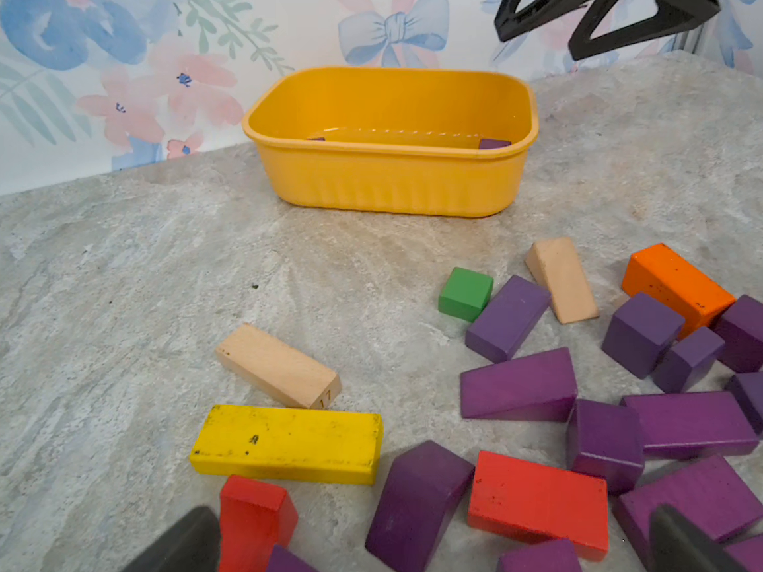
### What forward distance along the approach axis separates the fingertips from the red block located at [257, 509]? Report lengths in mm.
around 61 millimeters

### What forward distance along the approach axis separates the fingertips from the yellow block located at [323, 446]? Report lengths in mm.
around 95 millimeters

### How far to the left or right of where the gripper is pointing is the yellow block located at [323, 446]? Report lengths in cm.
5.5 centimeters left

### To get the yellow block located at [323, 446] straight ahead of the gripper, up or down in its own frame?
down

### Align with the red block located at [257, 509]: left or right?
left

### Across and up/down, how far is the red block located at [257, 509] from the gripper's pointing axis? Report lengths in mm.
75 millimeters left, 79 millimeters down

